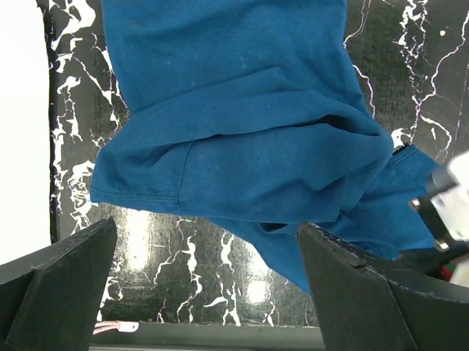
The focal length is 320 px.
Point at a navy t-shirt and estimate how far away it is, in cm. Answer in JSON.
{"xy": [243, 128], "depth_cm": 23.4}
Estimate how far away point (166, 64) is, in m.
0.271
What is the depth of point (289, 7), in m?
0.249
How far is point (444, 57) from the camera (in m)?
0.286
